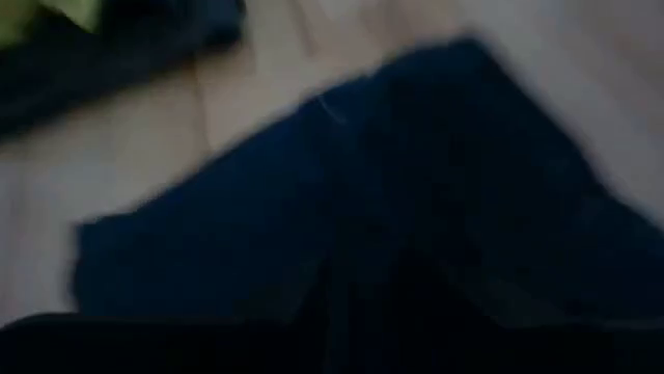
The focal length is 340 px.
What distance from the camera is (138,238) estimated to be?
0.561 feet

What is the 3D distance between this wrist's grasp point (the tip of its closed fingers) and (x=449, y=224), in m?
0.053

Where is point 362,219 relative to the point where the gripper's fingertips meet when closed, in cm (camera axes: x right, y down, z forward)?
(0.3, -0.4, 4.4)

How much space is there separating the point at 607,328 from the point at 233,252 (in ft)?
0.473

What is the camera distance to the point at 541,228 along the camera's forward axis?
0.447ft

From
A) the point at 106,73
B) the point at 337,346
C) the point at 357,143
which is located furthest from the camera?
the point at 106,73

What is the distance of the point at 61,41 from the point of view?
0.227 metres

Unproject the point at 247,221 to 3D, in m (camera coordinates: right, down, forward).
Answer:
(-0.041, 0.016, 0.164)

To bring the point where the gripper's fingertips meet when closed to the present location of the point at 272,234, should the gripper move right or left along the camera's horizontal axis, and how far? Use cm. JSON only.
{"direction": "left", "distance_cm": 3.9}

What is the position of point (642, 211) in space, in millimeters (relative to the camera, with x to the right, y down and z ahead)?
(124, 9, 133)

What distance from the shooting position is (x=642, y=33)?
0.170 m

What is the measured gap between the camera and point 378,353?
0.127m

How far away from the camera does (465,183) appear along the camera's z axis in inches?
5.95

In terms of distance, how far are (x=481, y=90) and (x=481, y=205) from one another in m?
0.063

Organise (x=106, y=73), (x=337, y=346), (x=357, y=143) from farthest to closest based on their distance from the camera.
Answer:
(x=106, y=73) > (x=357, y=143) > (x=337, y=346)

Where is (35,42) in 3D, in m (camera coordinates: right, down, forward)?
(-0.202, -0.100, 0.227)

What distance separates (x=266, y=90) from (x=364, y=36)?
0.228ft

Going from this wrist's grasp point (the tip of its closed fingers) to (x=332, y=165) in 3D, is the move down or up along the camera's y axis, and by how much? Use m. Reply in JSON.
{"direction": "up", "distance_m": 0.030}

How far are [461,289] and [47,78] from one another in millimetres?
289

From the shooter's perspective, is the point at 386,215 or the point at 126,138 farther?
the point at 126,138

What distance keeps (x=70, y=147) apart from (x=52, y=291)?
96 mm

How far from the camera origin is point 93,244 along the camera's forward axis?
0.573 ft

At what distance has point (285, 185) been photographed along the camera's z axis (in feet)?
0.553

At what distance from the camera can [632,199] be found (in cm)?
13.6

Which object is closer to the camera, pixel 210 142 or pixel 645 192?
pixel 645 192

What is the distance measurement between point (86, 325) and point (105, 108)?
24.2cm

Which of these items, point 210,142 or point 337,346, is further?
point 210,142
